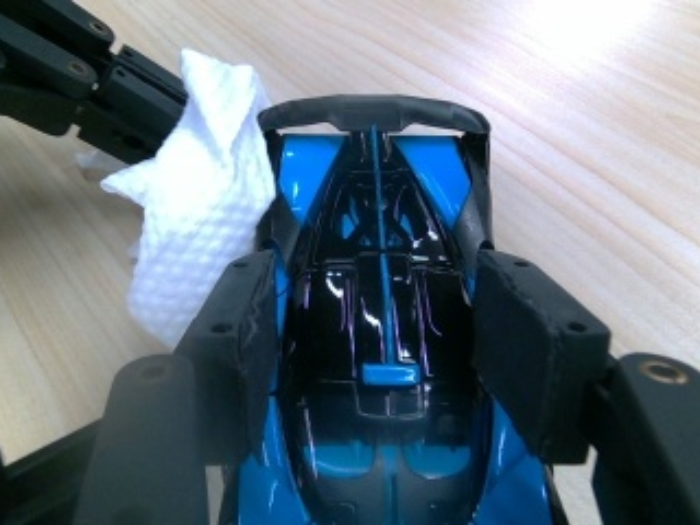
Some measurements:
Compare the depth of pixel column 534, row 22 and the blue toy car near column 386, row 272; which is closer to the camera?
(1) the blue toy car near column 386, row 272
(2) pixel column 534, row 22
(1)
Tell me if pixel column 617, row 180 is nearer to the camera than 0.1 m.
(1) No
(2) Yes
(1)
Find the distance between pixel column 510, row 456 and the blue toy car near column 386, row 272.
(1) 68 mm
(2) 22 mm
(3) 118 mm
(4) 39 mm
(4)
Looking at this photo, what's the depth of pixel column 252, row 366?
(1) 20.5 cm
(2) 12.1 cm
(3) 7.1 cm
(3)
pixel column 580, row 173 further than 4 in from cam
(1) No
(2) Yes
(2)
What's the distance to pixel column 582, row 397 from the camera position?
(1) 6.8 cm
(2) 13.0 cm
(1)
